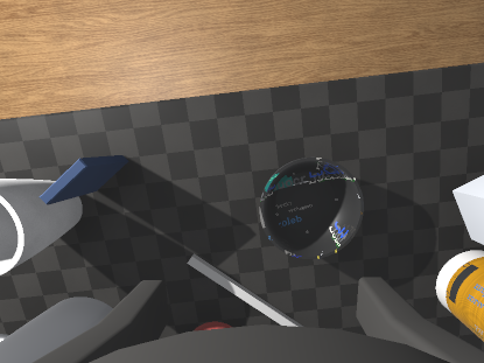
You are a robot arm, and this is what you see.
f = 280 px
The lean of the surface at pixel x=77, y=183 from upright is 1°.
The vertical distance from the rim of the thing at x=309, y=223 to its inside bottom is 3.2 cm.
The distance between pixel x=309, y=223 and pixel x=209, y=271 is 10.0 cm.
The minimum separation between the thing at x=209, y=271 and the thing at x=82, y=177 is 9.6 cm.
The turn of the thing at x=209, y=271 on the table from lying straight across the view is 36°.
